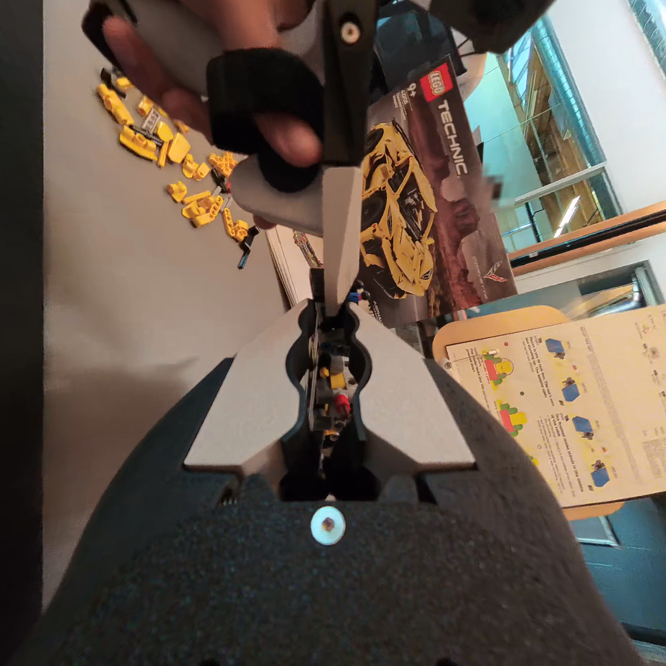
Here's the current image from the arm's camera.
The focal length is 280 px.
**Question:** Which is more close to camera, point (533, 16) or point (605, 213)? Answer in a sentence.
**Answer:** Checking point (533, 16) against point (605, 213), the one with less depth is point (533, 16).

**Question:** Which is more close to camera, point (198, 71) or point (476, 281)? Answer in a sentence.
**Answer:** Checking point (198, 71) against point (476, 281), the one with less depth is point (198, 71).

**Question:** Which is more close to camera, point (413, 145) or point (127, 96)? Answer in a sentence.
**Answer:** Checking point (413, 145) against point (127, 96), the one with less depth is point (127, 96).

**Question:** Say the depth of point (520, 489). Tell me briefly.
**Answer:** The photo places point (520, 489) at a depth of 58 mm.

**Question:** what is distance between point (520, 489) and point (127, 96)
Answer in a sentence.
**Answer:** The actual distance between point (520, 489) and point (127, 96) is close to 359 mm.

